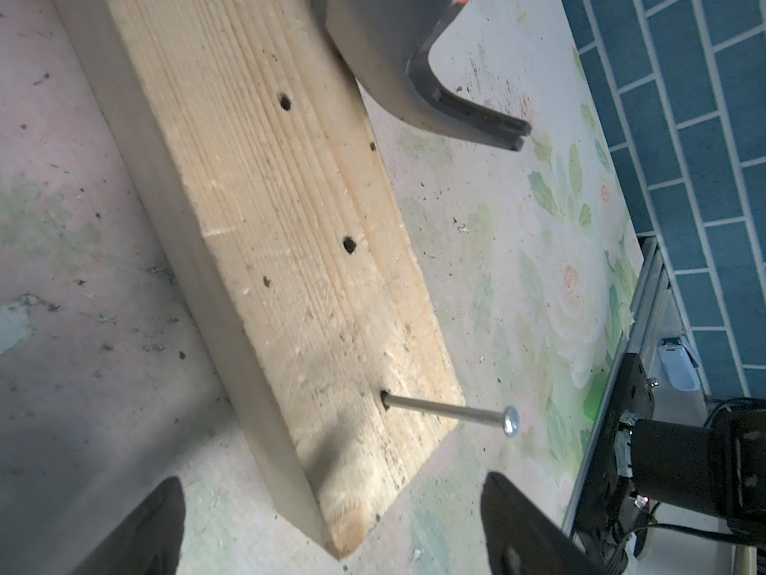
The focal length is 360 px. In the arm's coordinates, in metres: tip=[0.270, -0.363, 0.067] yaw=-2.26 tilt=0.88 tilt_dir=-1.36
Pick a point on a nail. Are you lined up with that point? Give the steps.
Nail: at (442, 411)
Spot straight below the gripper: (299, 464)
Gap right in the image ≈ 0.039 m
Gap up in the image ≈ 0.013 m
Image right, in the arm's axes = (cos(yaw), sin(yaw)) = (cos(-2.26), sin(-2.26)) = (-0.636, -0.772)
Image up, in the arm's axes = (-sin(yaw), cos(yaw)) = (0.772, -0.636)
Move = gap right × image right + gap up × image up = 0.039 × (-0.636, -0.772) + 0.013 × (0.772, -0.636) = (-0.015, -0.038) m
New position = tip + move = (0.270, -0.363) + (-0.015, -0.038) = (0.255, -0.401) m
Length of the move = √((-0.015)² + (-0.038)²) = 0.041 m
Lined up (within 0.02 m)? 0.041 ≥ 0.02, so no
